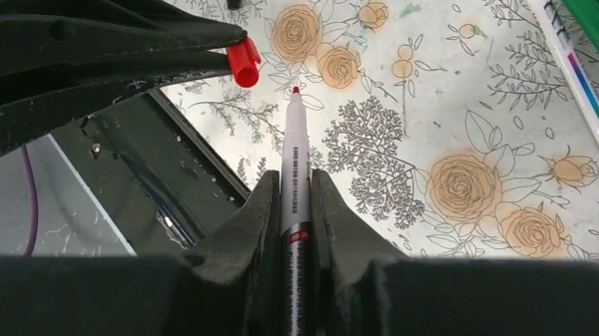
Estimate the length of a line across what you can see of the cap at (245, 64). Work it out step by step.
Physical span ≈ 2.1 cm
Edges: (236, 45), (255, 84)
Apparent span = sqrt((255 - 236)^2 + (84 - 45)^2) = 43 px
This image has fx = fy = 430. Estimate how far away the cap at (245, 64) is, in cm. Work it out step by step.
Depth = focal length * physical span / apparent span = 430 * 2.1 / 43 = 21.0 cm
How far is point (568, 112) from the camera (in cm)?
21.6
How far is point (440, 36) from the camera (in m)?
0.247
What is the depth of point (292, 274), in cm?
10.4
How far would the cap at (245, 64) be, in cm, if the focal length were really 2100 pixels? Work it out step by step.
Depth = focal length * physical span / apparent span = 2100 * 2.1 / 43 = 102.6 cm
